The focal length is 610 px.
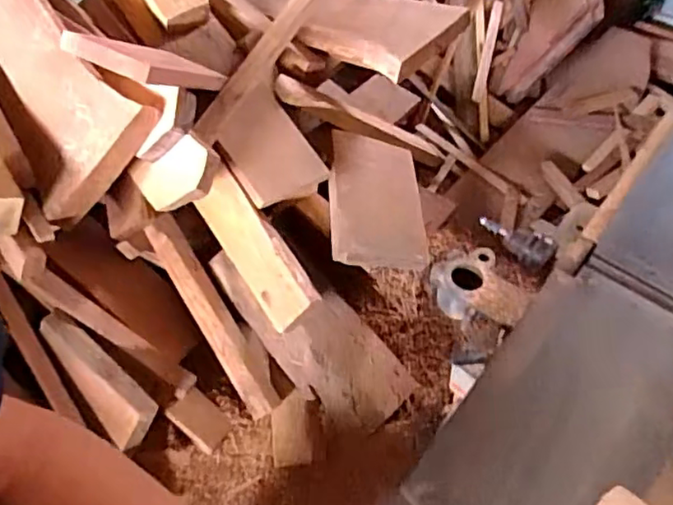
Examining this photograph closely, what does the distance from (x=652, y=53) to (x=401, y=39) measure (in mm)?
1096

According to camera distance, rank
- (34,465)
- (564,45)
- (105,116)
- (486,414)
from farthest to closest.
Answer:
1. (564,45)
2. (105,116)
3. (486,414)
4. (34,465)

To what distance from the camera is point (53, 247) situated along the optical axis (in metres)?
1.273

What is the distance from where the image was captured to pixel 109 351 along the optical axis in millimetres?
1232

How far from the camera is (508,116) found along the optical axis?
2.008 metres

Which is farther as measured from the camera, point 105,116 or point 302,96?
point 302,96

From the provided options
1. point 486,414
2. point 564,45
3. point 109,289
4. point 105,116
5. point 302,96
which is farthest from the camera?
point 564,45

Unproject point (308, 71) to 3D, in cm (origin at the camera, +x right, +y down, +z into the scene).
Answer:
(-6.8, -44.5, 150.2)

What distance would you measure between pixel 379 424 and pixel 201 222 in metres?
0.571

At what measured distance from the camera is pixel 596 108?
1924 millimetres

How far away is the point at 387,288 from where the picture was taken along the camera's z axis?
1431mm

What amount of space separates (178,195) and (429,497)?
0.737m

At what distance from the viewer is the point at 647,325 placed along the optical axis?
75.7 cm

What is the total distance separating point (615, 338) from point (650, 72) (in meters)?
1.655

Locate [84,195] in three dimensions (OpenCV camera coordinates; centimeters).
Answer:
(-46.9, -10.6, 114.0)

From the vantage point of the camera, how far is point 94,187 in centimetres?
114.1

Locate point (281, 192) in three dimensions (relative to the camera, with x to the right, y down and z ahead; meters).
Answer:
(-0.113, -0.125, 1.265)

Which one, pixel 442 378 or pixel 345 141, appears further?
pixel 345 141

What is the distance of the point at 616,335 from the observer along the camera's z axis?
2.467 ft

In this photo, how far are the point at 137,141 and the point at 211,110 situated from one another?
194mm

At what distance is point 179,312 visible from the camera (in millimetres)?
1298

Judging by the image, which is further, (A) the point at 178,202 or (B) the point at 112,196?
(B) the point at 112,196

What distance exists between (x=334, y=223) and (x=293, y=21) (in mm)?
532
